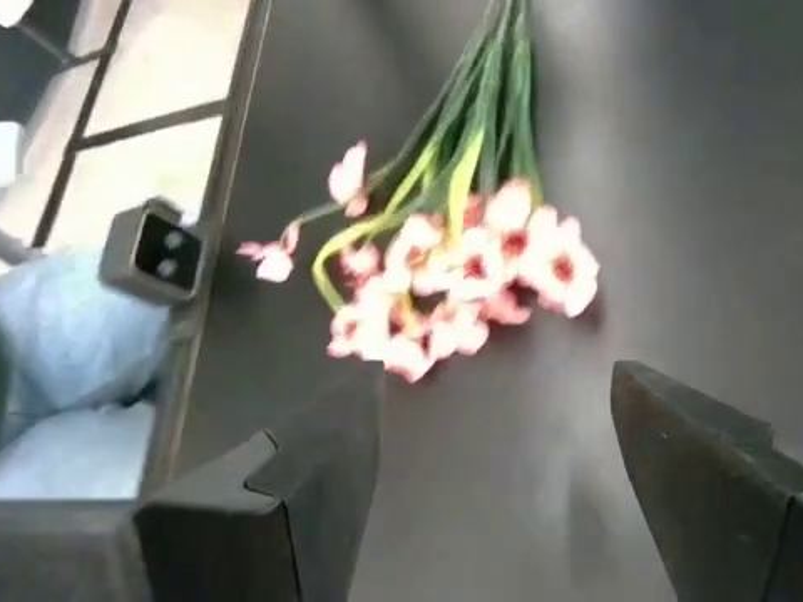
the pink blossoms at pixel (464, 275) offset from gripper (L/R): left: 0.009 meters
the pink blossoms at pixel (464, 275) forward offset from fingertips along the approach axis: 0.124 meters
